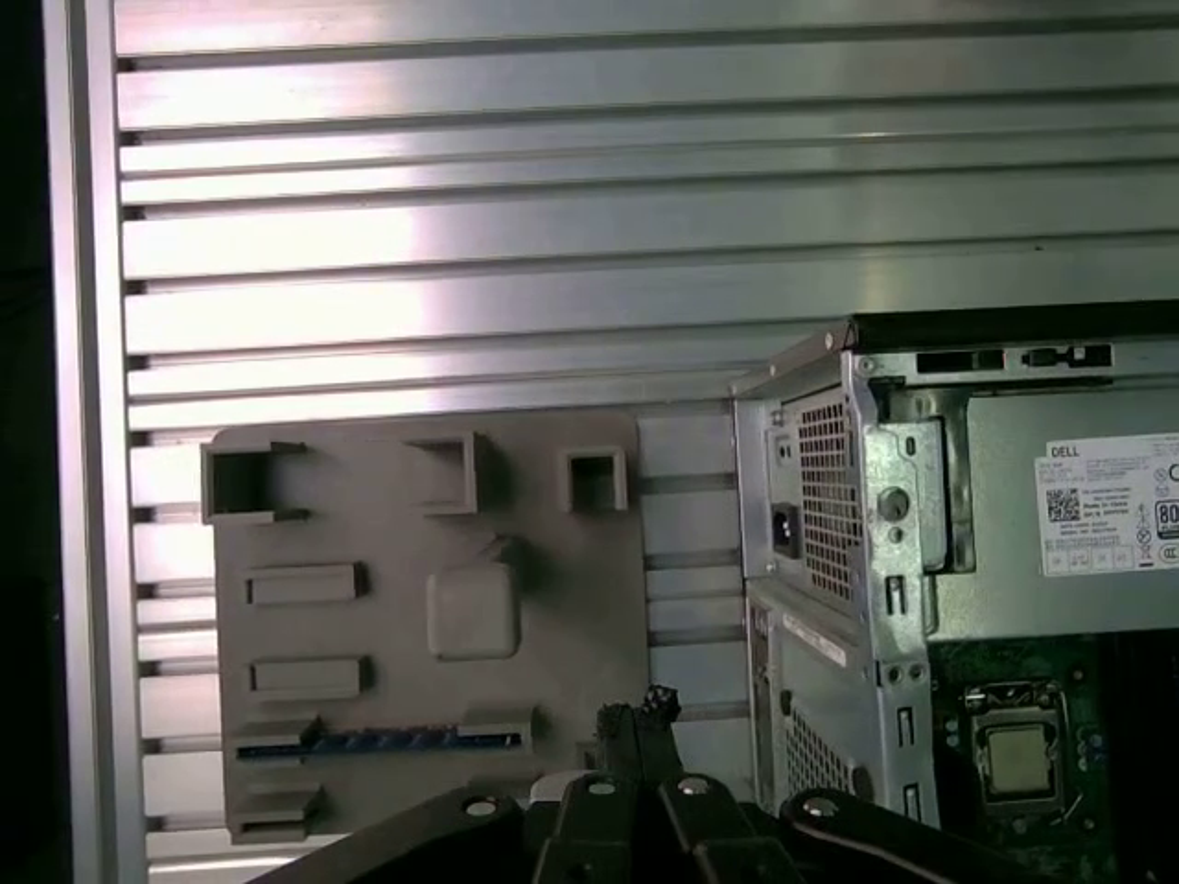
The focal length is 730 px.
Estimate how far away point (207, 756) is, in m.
0.373
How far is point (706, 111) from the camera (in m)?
0.389
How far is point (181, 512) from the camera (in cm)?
38.0
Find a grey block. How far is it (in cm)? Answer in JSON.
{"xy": [304, 584], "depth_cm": 36.2}
